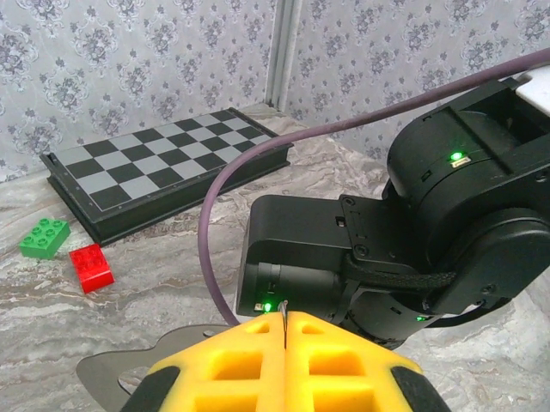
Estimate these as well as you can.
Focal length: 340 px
Horizontally, the red block at [92, 268] falls on this side of the gripper in the photo: left
the location of the red block at [92, 268] relative to the green block at [48, 235], in camera left/right, up/down, forward/back: 7 cm right, 3 cm down and 2 cm back
the on-screen vertical direction for getting the chessboard at [123, 184] to the red block at [92, 268] is down
To line the chessboard at [123, 184] up with the gripper, the robot's other arm would have to move it in this image to the right.
